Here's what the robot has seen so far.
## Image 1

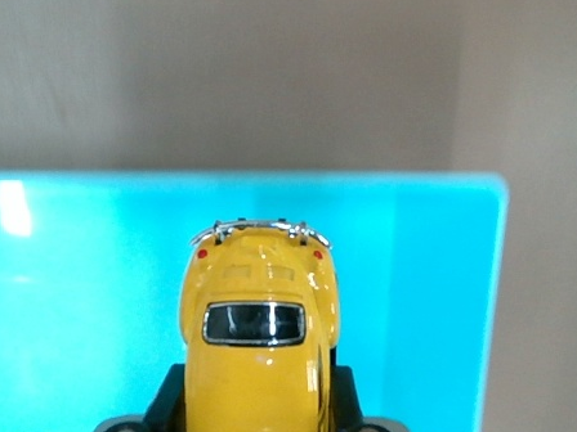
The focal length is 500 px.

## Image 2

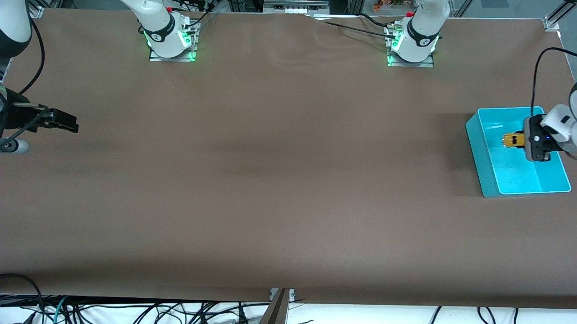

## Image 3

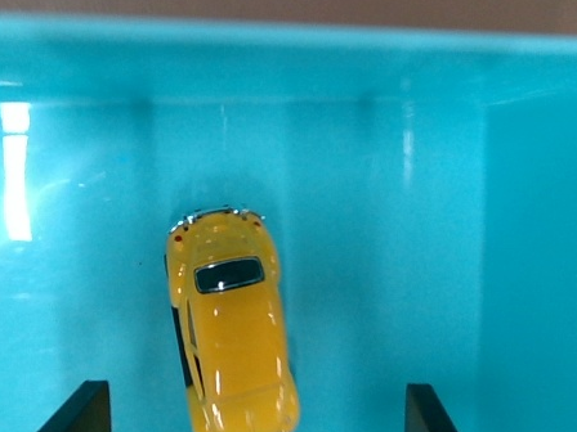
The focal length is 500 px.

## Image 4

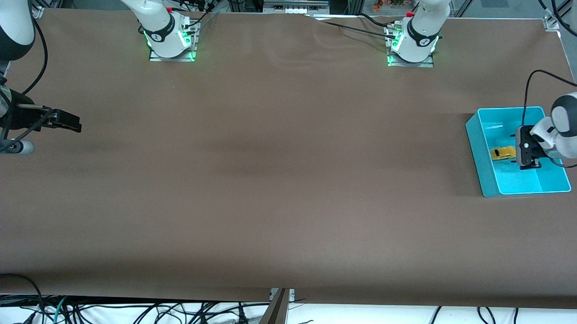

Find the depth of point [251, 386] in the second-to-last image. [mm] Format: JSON {"value_mm": 168}
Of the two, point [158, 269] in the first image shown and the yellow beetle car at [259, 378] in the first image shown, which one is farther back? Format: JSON {"value": "point [158, 269] in the first image shown"}
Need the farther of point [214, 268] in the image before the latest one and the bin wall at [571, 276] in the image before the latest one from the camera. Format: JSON {"value": "bin wall at [571, 276] in the image before the latest one"}
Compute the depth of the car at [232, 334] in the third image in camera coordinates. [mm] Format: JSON {"value_mm": 164}
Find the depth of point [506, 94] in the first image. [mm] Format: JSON {"value_mm": 318}
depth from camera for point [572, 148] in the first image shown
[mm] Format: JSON {"value_mm": 342}
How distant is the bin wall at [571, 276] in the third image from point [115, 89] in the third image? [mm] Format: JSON {"value_mm": 176}
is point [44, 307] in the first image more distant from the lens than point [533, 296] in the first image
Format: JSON {"value": false}
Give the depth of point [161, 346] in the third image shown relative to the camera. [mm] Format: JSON {"value_mm": 187}
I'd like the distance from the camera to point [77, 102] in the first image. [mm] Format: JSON {"value_mm": 245}
